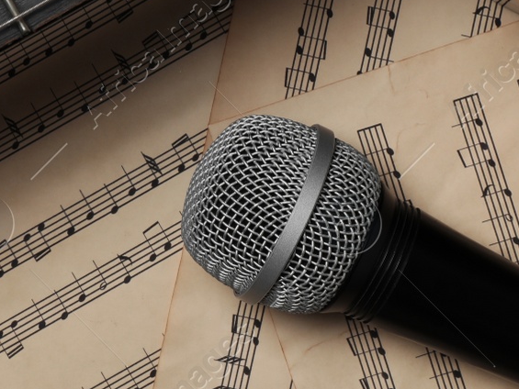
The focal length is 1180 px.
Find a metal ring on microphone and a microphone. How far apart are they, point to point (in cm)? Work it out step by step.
Metal ring on microphone: at (296, 218), depth ≈ 31.5 cm
Microphone: at (443, 292), depth ≈ 33.6 cm
Offset across the image ≈ 5.0 cm
Depth offset = 33.6 - 31.5 = 2.1 cm
Total distance = sqrt(offset across the image^2 + depth offset^2) = sqrt(5.0^2 + 2.1^2) = 5.4 cm
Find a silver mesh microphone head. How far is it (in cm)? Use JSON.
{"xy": [267, 204], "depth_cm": 31.5}
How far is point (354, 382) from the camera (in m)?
0.364
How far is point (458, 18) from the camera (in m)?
0.364
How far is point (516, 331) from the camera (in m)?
0.339
